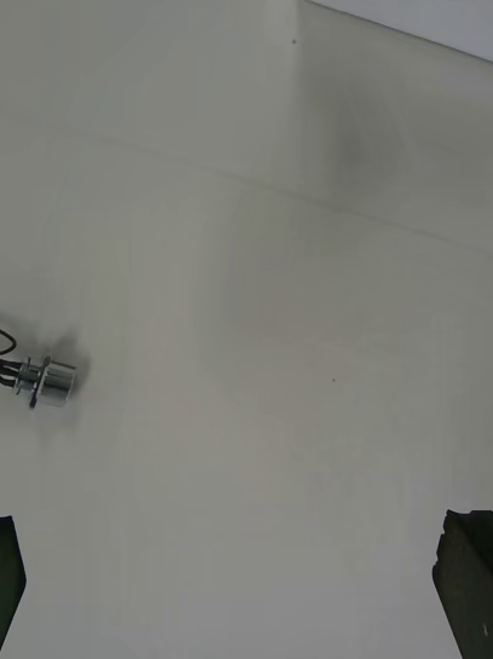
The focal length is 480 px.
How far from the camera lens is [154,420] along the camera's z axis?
291 millimetres

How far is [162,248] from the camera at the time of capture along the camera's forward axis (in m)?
0.296

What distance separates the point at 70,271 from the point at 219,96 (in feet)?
0.489

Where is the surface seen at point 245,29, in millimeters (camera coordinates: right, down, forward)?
(0, -201, 309)

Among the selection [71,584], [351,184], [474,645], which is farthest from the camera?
[351,184]

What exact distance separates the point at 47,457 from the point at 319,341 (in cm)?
18.1

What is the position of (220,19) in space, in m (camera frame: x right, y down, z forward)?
(-0.017, -0.207, 0.307)

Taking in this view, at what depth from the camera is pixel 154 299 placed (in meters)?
0.294

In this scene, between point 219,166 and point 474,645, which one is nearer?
point 474,645

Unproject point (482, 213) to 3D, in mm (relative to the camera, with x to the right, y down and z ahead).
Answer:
(163, -80, 325)

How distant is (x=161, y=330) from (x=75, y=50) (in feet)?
0.618

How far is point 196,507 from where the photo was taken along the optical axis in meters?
0.292

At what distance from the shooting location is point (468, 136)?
32.6cm

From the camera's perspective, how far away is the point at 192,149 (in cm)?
30.1

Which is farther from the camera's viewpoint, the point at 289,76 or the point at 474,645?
the point at 289,76

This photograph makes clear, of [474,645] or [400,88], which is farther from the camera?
[400,88]

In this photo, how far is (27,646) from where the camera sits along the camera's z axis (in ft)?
0.904

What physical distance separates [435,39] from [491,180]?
0.105 m

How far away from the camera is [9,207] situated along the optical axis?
0.935 ft

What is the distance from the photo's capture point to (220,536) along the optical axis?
0.293 meters

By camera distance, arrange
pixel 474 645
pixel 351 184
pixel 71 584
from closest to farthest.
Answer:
1. pixel 474 645
2. pixel 71 584
3. pixel 351 184

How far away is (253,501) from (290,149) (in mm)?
227

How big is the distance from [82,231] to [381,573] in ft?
0.939
